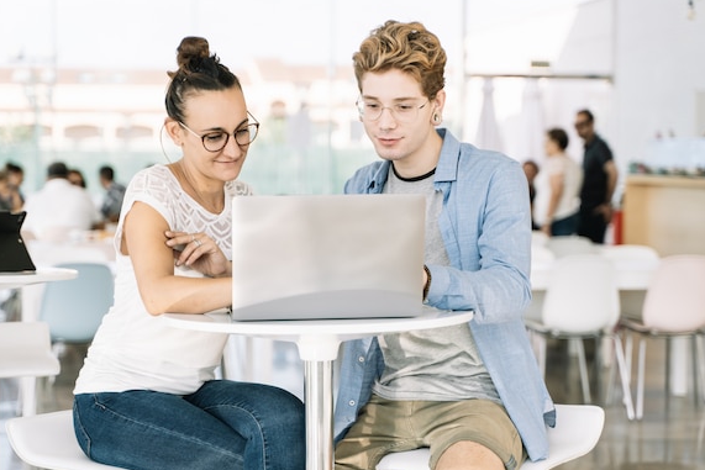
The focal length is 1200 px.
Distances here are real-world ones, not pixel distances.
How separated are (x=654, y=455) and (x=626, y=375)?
3.45 ft

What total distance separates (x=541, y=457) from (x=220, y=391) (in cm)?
70

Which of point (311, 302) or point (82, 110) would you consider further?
point (82, 110)

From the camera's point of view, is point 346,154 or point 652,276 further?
point 346,154

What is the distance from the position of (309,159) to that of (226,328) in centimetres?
1081

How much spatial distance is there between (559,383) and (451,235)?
14.5ft

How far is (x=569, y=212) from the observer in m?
9.92

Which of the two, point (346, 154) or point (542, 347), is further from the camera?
point (346, 154)

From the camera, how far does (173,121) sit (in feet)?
8.74

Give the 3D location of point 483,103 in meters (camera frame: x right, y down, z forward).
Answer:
(1.36, -1.37, 12.49)

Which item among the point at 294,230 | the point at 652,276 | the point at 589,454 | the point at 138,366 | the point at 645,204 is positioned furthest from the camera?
the point at 645,204

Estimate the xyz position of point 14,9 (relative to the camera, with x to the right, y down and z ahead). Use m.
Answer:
(-3.38, -2.26, 11.98)

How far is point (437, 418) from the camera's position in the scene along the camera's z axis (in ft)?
8.37

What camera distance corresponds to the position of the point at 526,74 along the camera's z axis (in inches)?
499

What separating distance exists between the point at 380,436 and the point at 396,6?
10529 mm

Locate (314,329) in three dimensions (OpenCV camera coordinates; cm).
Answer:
(-6, 16, 202)

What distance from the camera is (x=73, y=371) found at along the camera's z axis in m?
6.98

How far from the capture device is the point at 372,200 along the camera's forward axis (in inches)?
81.8

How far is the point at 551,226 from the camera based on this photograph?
9.83 meters

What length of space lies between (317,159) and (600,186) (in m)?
3.51

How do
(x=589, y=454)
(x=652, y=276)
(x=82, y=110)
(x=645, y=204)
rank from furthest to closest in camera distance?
(x=82, y=110), (x=645, y=204), (x=652, y=276), (x=589, y=454)

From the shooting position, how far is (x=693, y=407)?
6197mm

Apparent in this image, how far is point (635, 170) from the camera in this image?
33.4 feet
